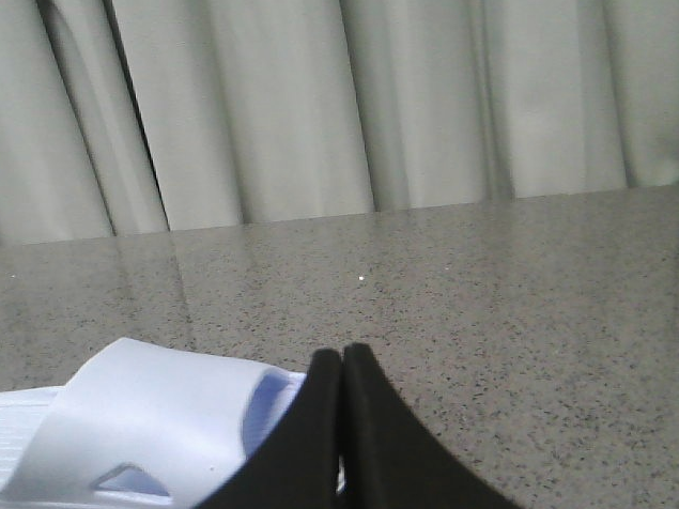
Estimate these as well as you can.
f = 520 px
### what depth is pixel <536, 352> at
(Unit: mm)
314mm

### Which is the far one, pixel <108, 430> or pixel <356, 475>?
pixel <108, 430>

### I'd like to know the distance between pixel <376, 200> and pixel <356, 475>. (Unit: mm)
595mm

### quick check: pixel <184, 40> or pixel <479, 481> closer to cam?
pixel <479, 481>

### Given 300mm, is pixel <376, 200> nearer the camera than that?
no

